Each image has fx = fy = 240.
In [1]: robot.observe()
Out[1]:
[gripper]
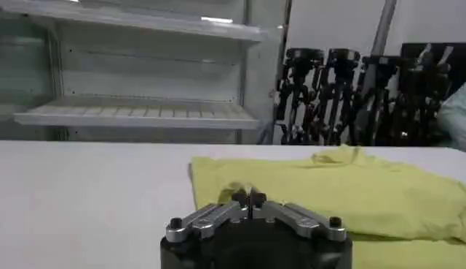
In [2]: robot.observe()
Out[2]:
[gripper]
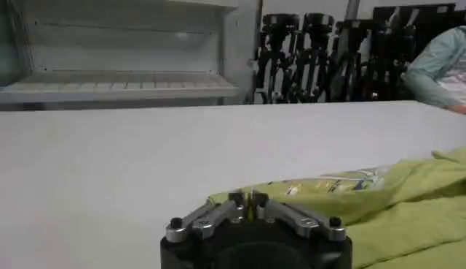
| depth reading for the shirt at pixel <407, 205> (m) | 0.3 |
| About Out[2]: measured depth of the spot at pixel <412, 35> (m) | 1.3 |
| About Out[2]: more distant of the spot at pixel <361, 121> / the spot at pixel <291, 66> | spot at pixel <291, 66> |
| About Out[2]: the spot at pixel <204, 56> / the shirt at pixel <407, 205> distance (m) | 1.2 |
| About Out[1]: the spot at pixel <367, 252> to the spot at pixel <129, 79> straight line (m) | 1.2 |
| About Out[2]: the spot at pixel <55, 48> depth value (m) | 1.1 |
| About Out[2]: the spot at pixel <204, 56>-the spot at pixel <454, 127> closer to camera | spot at pixel <454, 127> |
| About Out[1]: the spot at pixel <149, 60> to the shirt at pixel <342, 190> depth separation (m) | 0.8 |
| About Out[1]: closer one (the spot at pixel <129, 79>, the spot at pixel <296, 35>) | spot at pixel <129, 79> |
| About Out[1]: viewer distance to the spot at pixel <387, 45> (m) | 1.8 |
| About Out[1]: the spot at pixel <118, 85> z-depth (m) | 1.2 |
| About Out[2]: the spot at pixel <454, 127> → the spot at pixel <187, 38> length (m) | 1.2 |
